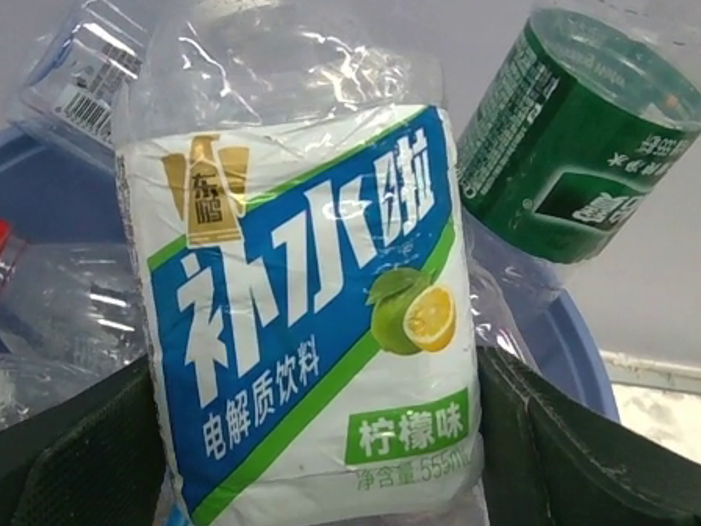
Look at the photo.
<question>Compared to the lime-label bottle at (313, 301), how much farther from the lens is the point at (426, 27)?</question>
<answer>29.0 centimeters.</answer>
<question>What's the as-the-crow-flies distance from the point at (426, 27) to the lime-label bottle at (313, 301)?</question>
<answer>32.7 centimeters.</answer>
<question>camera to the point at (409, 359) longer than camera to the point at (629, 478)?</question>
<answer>Yes.</answer>
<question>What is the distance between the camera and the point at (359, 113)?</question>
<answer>10.7 centimeters.</answer>
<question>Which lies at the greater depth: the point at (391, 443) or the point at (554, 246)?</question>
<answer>The point at (554, 246).</answer>
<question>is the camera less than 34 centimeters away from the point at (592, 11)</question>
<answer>Yes.</answer>
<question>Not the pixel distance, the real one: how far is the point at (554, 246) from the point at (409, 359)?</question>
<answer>11.8 centimeters.</answer>
